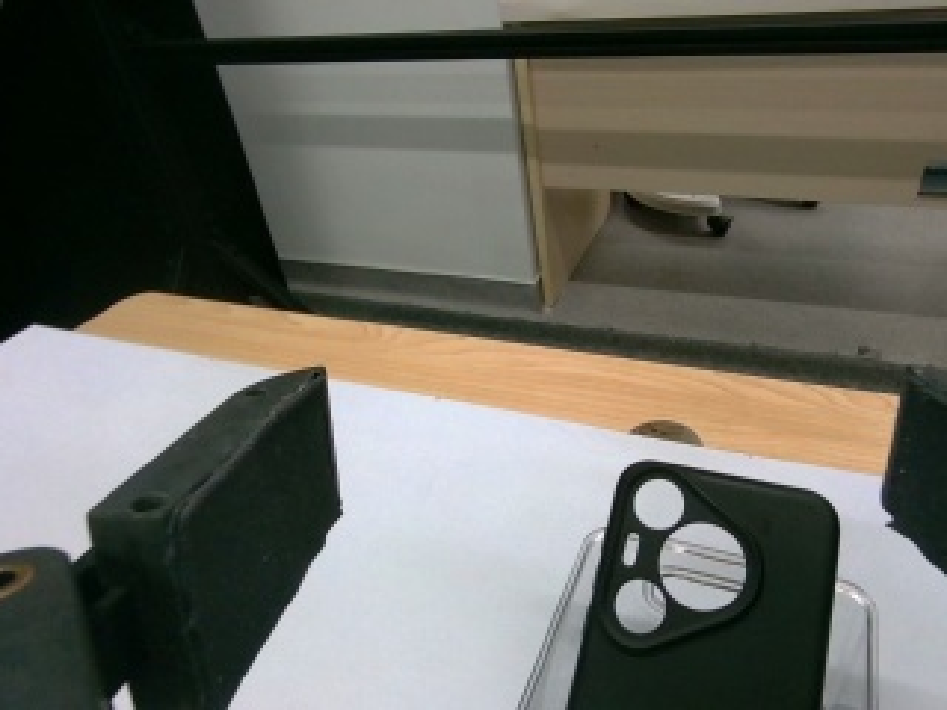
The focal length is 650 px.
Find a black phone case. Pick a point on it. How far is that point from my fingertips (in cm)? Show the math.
Where the fingertips would meet: at (605, 392), depth ~ 11.2 cm
Black phone case: at (738, 658), depth ~ 20.2 cm
Ahead = object depth - fingertip depth = 20.2 - 11.2 = 9.0 cm
Right of the fingertips ~ 4.9 cm
Down from the fingertips ~ 8.9 cm
Total distance = sqrt(ahead**2 + right**2 + down**2) = sqrt(9.0**2 + 4.9**2 + 8.9**2) = 13.6 cm
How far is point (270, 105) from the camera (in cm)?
158.3
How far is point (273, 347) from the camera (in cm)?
53.4
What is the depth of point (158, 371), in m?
0.49
